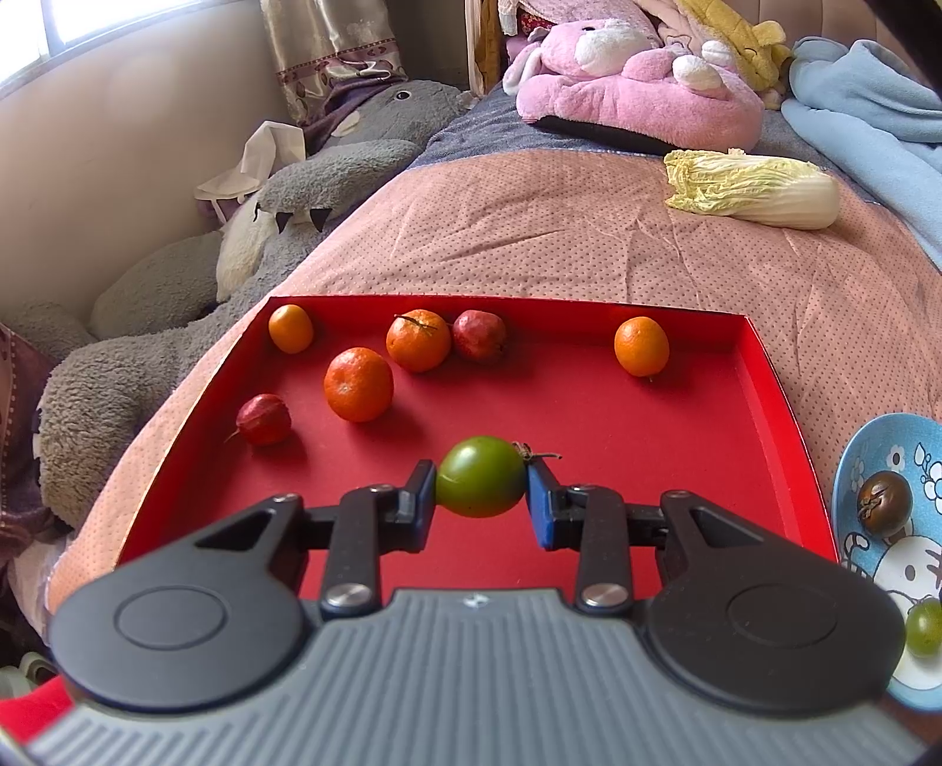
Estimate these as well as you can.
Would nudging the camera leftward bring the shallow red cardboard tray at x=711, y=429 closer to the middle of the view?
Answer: no
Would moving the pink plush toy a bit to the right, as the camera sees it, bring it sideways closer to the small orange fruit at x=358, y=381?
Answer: no
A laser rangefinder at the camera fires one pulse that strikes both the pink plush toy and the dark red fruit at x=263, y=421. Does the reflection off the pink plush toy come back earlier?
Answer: no
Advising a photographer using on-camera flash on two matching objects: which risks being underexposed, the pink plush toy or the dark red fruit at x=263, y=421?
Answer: the pink plush toy
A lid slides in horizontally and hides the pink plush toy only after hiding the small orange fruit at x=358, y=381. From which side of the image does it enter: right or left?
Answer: left
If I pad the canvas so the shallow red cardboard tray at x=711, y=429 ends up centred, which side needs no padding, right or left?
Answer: left
